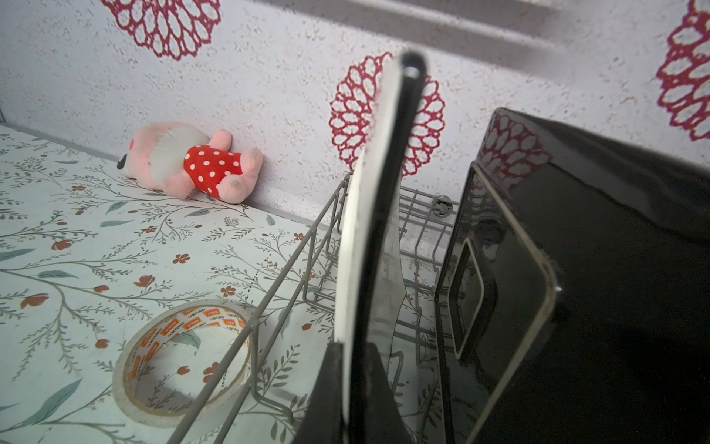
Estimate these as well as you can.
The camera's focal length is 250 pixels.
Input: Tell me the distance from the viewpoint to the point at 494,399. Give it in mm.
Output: 105mm
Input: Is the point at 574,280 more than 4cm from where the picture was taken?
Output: Yep
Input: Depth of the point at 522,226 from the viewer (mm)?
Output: 116mm
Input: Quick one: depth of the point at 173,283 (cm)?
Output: 26.0cm
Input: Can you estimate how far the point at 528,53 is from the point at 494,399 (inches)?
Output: 14.3in
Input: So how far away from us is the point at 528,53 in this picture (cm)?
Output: 30.4cm
